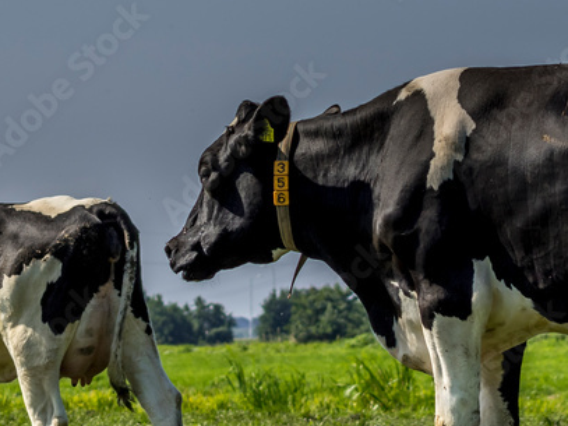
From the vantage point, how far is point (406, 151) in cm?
871

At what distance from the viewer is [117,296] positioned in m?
11.5

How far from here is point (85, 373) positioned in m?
11.7

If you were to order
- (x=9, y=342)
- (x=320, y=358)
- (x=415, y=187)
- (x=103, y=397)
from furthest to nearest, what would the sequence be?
(x=320, y=358)
(x=103, y=397)
(x=9, y=342)
(x=415, y=187)

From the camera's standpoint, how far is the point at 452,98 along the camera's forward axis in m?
8.72

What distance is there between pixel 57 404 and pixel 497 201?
4.45 meters

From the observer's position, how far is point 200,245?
995 cm

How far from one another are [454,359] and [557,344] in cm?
3869

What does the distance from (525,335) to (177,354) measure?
3733 cm

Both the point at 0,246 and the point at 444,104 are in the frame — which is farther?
the point at 0,246

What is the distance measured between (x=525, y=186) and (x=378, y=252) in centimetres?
120

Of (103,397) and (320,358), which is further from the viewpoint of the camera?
(320,358)

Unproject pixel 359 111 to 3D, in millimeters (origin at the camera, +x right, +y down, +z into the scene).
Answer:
(515, -696, 9361)

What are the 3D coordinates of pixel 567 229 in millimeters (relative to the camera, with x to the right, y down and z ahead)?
(1662, 100, 7998)

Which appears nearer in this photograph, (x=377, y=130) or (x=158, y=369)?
(x=377, y=130)

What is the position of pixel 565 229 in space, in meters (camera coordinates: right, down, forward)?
(1.66, 0.10, 8.01)

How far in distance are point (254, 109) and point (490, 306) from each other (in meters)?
2.40

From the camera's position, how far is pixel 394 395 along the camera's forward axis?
70.3 ft

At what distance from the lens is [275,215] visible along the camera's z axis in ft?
31.9

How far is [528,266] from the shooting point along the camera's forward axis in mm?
8164

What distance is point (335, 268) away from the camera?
31.4ft

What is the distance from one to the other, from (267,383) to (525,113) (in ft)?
46.3

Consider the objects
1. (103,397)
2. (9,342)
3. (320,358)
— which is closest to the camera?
(9,342)
